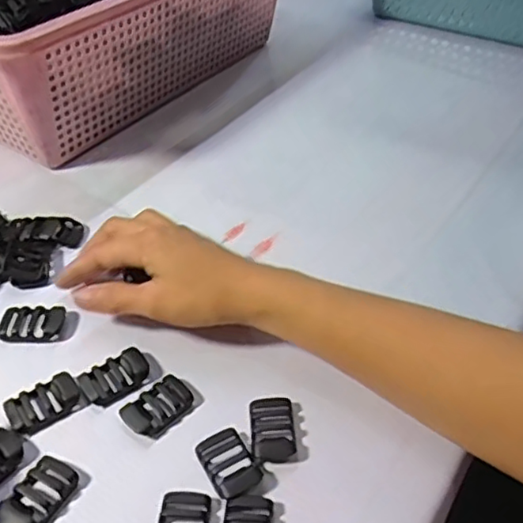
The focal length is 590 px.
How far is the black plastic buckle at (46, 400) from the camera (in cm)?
33.7
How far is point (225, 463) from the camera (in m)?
0.319
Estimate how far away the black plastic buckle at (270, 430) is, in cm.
33.7
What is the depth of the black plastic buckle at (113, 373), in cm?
35.2
